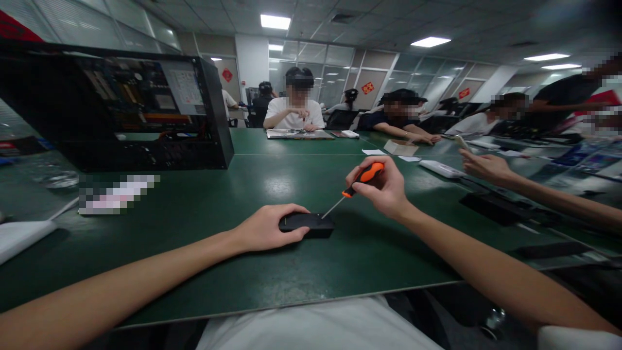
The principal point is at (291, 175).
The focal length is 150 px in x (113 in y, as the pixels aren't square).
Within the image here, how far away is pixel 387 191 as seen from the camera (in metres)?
0.21

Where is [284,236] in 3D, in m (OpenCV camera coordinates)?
(-0.011, 0.128, 0.238)

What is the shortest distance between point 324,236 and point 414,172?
0.56 meters

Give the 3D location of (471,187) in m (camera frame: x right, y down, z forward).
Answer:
(0.611, 0.055, 0.513)

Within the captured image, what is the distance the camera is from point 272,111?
3.654ft

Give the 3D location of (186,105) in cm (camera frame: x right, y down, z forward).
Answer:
(-27.0, -23.9, 38.9)

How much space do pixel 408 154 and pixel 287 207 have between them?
80.7 cm

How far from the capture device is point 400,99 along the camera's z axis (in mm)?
1190

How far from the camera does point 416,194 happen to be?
1.596 feet

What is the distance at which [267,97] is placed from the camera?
224.0 cm

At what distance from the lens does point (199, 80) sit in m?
0.35

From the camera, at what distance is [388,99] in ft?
4.02

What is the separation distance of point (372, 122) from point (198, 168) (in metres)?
1.47

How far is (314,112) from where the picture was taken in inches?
50.33

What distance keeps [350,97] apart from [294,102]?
5.688ft

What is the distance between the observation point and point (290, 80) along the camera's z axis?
1.02 metres
